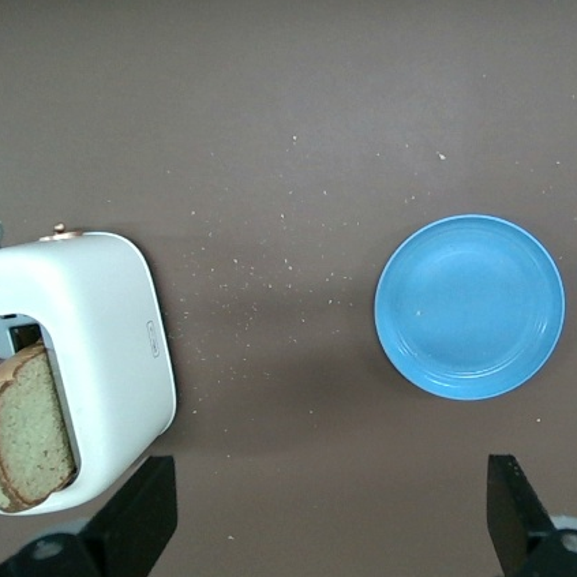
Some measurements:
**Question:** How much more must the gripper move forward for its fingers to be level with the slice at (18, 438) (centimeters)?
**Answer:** Roughly 20.3 cm

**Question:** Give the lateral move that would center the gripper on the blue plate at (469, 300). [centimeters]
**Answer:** 11.9 cm to the right

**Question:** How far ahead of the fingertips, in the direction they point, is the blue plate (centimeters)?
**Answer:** Roughly 40.3 cm

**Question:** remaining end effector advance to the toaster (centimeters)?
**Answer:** Roughly 26.3 cm

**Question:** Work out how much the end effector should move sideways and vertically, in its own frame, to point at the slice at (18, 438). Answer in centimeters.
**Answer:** 23.9 cm to the left, 7.9 cm down

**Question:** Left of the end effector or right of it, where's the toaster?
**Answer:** Left

